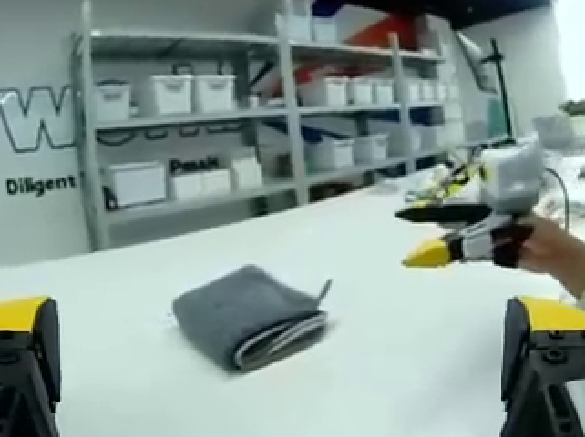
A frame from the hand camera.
### Camera distance of pixel (44,46), in feet? Roughly is fine. Digits only.
7

### Camera distance of pixel (328,59), in feet? Roughly is fine. Digits only.
12

### Camera distance of pixel (82,142), in feet? Roughly is fine. Digits only.
8

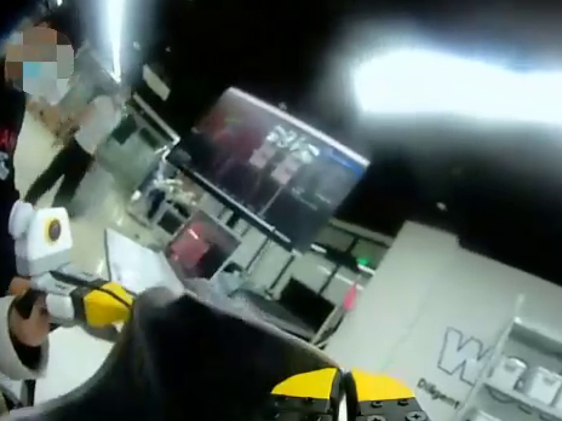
### Camera distance of pixel (340,330), in feet? Roughly is fine. Digits only.
9

### Camera distance of pixel (469,323), in feet? Roughly is fine. Digits only.
6

### Camera distance of pixel (343,249), in feet? Roughly is fine. Digits only.
14

